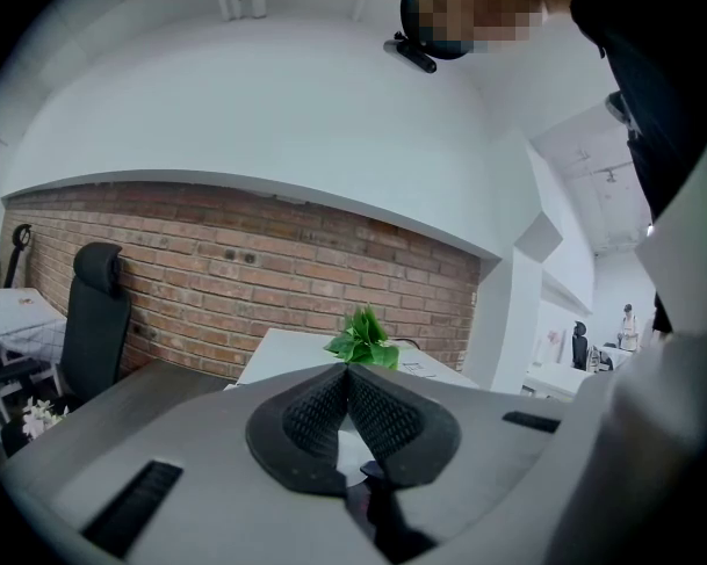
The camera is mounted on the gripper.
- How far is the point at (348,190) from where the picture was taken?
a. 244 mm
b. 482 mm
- b.
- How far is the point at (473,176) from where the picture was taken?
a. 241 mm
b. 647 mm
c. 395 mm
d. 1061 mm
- b.
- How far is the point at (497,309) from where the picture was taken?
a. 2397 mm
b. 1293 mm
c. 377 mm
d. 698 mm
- d.
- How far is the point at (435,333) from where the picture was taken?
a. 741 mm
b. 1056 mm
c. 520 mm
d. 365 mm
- a.
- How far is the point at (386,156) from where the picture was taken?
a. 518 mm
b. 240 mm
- a.
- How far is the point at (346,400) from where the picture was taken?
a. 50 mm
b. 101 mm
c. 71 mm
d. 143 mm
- b.
